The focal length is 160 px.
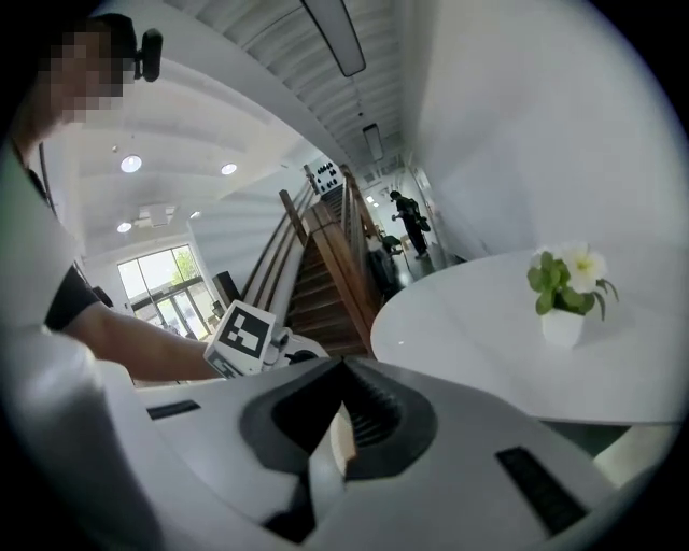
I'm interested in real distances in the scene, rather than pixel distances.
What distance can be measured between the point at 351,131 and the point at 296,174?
120.93 inches

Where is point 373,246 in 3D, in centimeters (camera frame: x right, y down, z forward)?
(42.9, -48.1, 252.2)

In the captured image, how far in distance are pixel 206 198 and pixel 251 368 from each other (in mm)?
7619

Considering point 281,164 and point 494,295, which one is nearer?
point 494,295

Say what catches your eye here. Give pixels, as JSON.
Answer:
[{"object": "corridor", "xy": [410, 222]}, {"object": "flower pot", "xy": [568, 291]}]

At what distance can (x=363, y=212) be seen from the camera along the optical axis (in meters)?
2.97

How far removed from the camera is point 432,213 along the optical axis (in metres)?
3.34

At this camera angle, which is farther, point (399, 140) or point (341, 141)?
point (399, 140)

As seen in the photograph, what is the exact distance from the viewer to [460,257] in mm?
2465

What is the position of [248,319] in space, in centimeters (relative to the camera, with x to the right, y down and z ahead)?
(-13.2, 5.7, 19.6)

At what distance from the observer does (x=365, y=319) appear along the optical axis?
1.16 metres

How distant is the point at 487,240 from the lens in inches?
53.72

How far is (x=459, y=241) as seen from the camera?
2.27 m

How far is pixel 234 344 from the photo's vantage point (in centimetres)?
15.7

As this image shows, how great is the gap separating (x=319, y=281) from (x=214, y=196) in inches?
239.34

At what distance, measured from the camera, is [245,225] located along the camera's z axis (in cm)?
223.7

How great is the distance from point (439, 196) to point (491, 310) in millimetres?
2814

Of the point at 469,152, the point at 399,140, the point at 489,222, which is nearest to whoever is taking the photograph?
the point at 469,152
